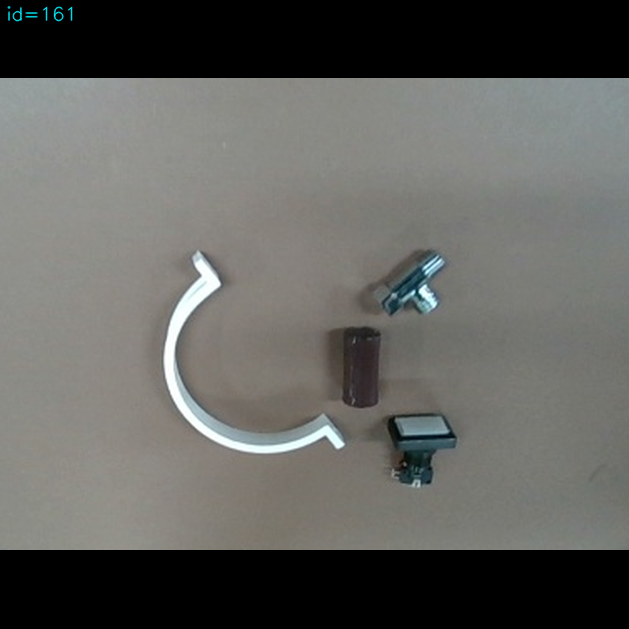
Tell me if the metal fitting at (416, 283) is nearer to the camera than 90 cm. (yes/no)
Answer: yes
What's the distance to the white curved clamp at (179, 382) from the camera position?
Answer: The depth is 51.2 cm.
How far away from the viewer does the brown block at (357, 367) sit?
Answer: That's 52.2 cm.
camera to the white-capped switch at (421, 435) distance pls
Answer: Estimated at 54.0 cm.
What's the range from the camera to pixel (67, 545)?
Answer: It's about 55.6 cm away.
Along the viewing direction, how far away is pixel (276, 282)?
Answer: 51.6 cm from the camera.
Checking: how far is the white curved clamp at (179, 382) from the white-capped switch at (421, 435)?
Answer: 20.3 cm
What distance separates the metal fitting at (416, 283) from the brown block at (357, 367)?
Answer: The distance is about 7.9 cm.
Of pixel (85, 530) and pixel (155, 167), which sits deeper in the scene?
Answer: Pixel (85, 530), by depth.
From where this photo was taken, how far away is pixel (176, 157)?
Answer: 47.8 cm or so.
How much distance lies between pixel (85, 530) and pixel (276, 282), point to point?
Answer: About 28.4 cm.
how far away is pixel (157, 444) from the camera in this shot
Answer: Roughly 54.0 cm.
